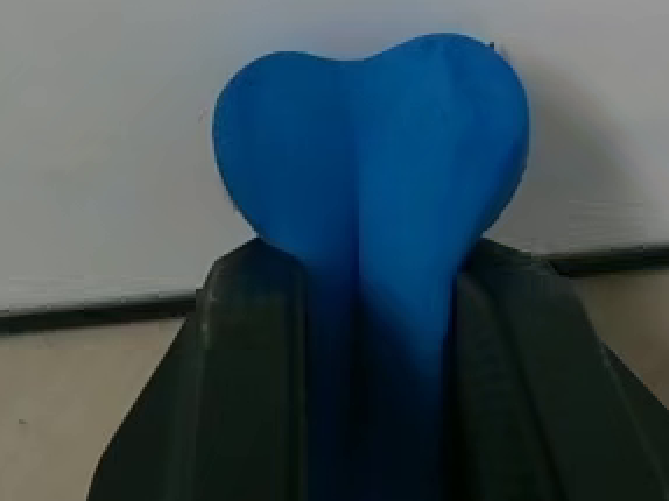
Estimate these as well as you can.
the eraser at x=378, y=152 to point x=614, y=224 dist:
47 millimetres.
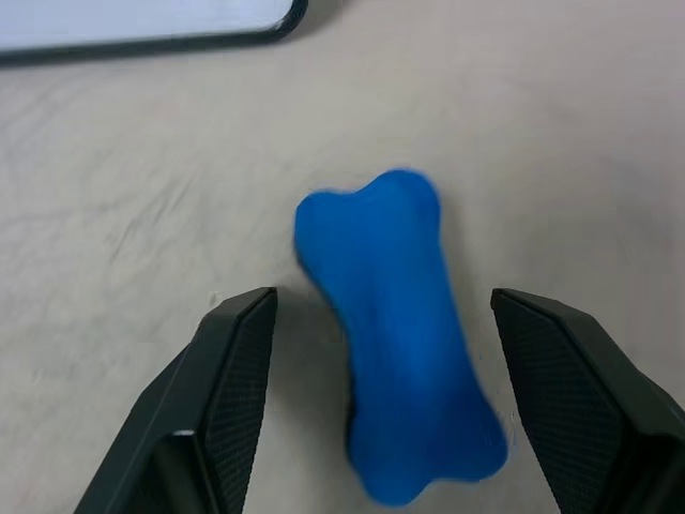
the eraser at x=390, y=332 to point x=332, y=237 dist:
27 millimetres.
